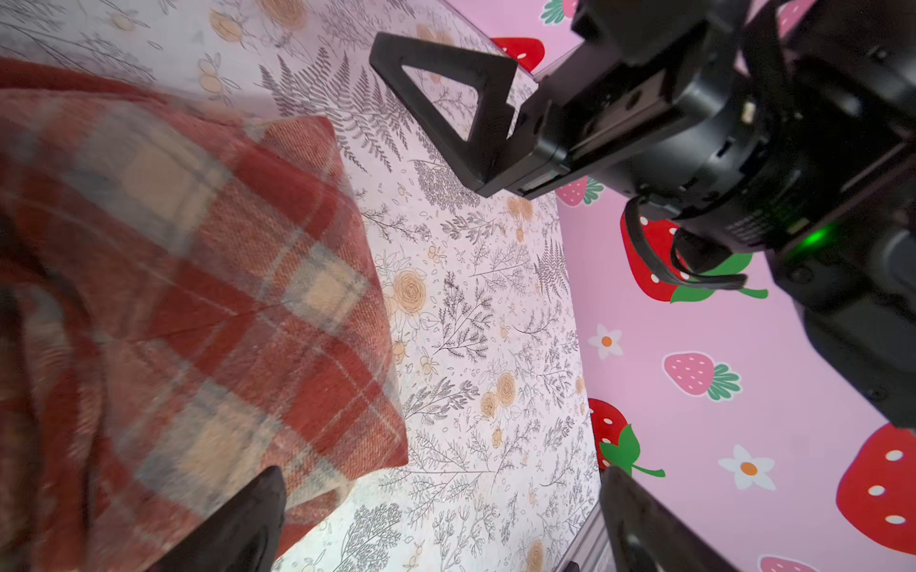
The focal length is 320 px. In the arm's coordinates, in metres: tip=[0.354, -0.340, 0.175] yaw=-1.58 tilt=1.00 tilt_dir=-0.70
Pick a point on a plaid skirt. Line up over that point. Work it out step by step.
Plaid skirt: at (198, 297)
Where the gripper would land: (289, 440)
Error right in the picture ≈ -0.050 m
Error up in the picture ≈ 0.066 m
Picture right, in the arm's axes = (cos(yaw), sin(yaw)) = (cos(-1.58), sin(-1.58)) = (-0.009, -1.000)
Picture up, in the arm's axes = (-sin(yaw), cos(yaw)) = (1.000, -0.009)
Move = error right × picture right + error up × picture up = -0.050 × (-0.009, -1.000) + 0.066 × (1.000, -0.009) = (0.066, 0.049) m
Goal = tip + move = (0.354, -0.340) + (0.066, 0.049) = (0.420, -0.291) m
Distance to move = √(0.066² + 0.049²) = 0.082 m
Lined up already (within 0.02 m)? 0.082 ≥ 0.02, so no
